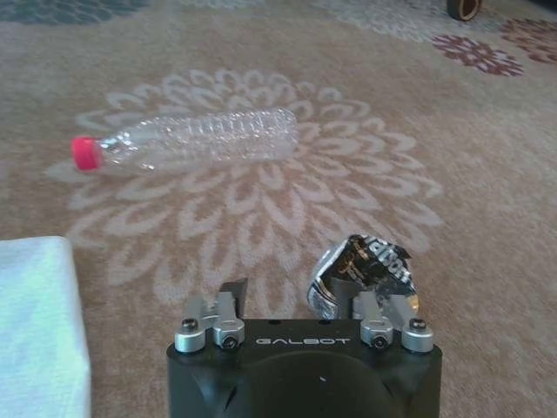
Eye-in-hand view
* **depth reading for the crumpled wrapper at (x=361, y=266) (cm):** 25.9
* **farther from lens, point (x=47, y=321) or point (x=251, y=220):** point (x=251, y=220)
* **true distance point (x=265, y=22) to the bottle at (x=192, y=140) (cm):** 51.3
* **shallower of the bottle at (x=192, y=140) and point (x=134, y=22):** bottle at (x=192, y=140)
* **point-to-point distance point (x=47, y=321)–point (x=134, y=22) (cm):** 61.1
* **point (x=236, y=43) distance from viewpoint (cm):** 64.6
